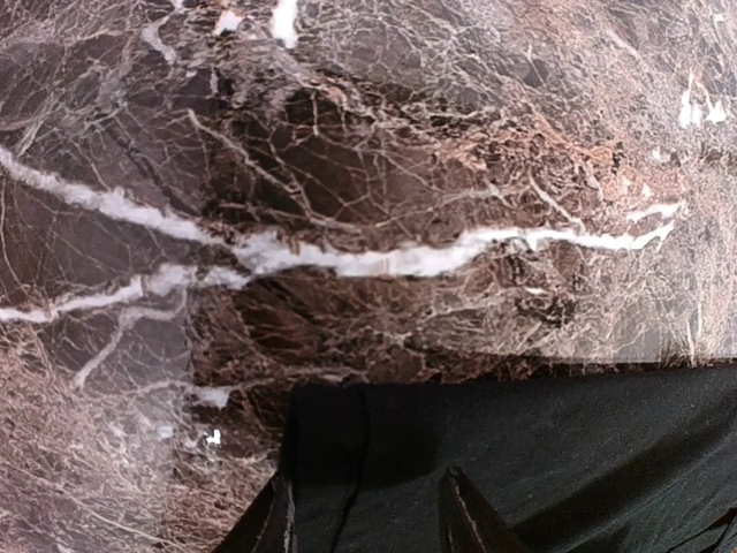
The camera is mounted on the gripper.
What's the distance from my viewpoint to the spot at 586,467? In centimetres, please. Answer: 12.7
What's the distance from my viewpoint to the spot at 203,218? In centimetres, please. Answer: 8.6
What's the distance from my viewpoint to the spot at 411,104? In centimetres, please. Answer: 9.0
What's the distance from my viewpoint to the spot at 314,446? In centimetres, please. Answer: 10.2
